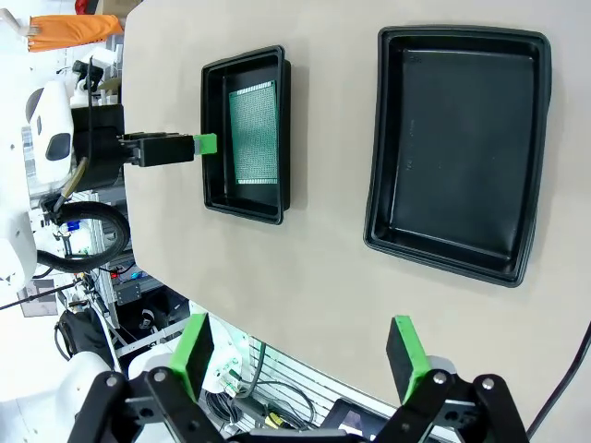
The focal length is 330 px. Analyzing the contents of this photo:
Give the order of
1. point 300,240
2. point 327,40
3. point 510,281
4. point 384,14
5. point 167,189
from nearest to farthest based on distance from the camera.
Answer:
point 510,281, point 384,14, point 327,40, point 300,240, point 167,189

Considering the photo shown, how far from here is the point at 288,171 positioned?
0.356m

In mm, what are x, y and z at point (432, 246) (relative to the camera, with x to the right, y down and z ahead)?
(114, 14, 259)

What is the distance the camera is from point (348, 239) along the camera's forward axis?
0.333 m

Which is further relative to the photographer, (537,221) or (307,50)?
(307,50)

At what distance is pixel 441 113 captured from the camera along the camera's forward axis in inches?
9.53

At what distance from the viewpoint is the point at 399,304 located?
31.0 centimetres

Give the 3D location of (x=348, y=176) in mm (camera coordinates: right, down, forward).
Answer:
(52, -53, 317)

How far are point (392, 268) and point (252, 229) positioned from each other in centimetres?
19.3

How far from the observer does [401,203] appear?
28.3 cm

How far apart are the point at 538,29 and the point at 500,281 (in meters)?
0.202

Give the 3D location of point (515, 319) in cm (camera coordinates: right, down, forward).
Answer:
(19.2, 7.8, 23.5)

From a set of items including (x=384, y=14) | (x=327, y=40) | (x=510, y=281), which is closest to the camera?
(x=510, y=281)

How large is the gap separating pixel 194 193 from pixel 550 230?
0.464m

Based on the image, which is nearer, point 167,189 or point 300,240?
point 300,240

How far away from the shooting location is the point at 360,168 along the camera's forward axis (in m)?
0.307

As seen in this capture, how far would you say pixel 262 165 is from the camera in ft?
1.269

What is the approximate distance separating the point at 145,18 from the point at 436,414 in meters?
0.718

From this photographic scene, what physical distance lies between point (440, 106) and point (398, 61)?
5.3cm

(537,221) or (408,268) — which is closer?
(537,221)

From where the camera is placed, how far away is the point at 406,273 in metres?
0.298

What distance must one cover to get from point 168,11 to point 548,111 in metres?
0.570

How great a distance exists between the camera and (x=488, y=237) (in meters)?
0.238
